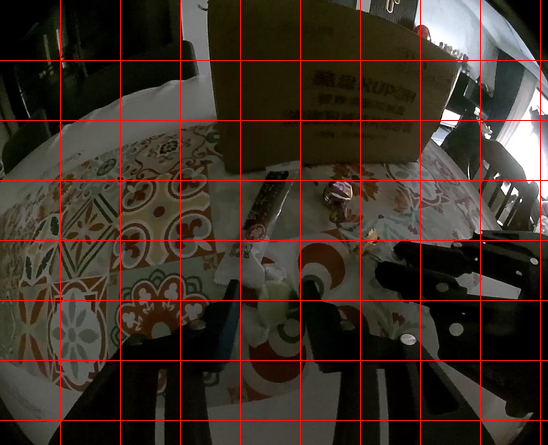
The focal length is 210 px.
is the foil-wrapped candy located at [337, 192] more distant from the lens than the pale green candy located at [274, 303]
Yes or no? yes
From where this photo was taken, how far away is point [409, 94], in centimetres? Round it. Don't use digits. thirteen centimetres
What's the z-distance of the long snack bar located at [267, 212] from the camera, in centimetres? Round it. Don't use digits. fourteen centimetres
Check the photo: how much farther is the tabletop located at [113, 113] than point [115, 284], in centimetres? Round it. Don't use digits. eighteen centimetres
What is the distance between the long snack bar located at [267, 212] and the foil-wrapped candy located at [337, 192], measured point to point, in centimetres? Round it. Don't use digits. six centimetres
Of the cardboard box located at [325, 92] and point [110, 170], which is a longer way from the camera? point [110, 170]
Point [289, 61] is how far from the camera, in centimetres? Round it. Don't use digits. ten centimetres
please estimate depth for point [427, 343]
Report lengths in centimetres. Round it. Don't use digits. eleven centimetres
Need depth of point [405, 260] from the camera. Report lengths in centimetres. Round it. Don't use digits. twelve centimetres
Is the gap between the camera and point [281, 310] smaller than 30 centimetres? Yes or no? yes
